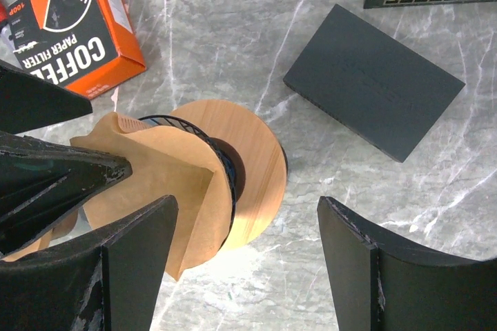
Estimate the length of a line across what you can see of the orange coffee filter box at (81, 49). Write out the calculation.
Actual size ≈ 15.1 cm
Endpoints: (16, 49), (139, 49)
Size in pixels = 139 - 16 = 123 px
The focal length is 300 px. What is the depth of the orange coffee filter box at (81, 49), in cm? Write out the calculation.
Distance = focal length × actual size / size in pixels = 300 × 15.1 / 123 = 36.8 cm
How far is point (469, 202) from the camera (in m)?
0.324
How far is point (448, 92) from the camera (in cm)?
30.2
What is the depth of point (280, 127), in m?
0.366
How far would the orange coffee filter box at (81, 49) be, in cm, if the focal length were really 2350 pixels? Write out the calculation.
Distance = focal length × actual size / size in pixels = 2350 × 15.1 / 123 = 288.5 cm
